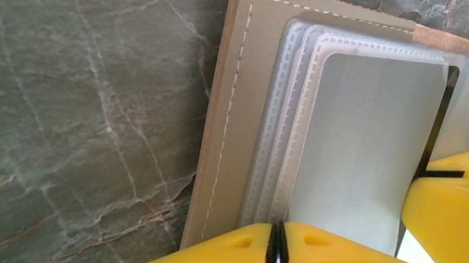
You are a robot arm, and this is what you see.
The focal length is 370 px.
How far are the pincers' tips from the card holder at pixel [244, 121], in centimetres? 3.3 cm
